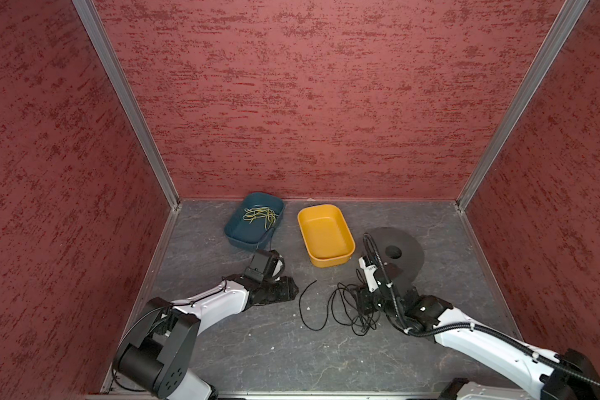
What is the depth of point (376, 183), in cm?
119.8
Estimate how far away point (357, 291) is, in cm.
75.0
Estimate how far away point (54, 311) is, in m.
0.68
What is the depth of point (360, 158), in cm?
109.8
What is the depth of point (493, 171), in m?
1.08
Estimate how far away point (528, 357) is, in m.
0.46
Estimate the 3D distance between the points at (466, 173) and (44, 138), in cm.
129.4
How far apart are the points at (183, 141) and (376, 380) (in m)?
0.99
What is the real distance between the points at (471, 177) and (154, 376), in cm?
119.7
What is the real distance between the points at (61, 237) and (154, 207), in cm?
45.6
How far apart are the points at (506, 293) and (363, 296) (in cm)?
60.0
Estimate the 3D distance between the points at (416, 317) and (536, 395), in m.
0.20
